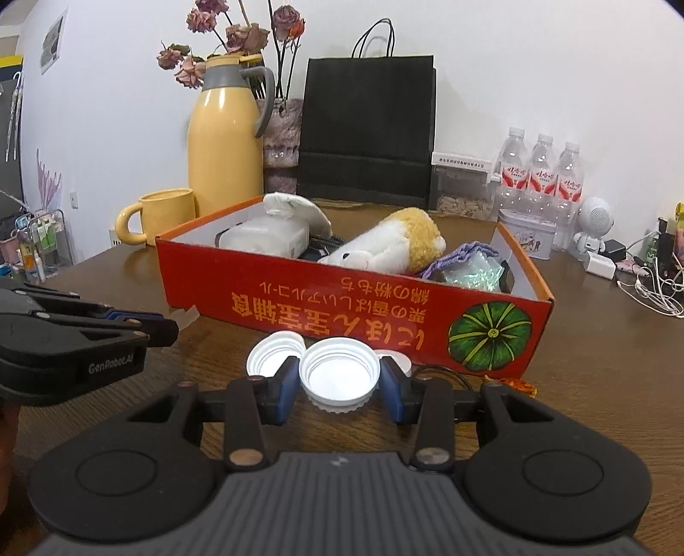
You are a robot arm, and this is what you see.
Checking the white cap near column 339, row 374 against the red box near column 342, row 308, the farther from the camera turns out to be the red box.
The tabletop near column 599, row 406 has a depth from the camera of 18cm.
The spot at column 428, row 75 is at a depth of 44cm.
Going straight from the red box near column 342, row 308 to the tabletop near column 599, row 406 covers 22cm.
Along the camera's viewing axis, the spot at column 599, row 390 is 19cm out.
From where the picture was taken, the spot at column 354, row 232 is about 44cm away.
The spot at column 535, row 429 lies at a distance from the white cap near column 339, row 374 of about 10cm.
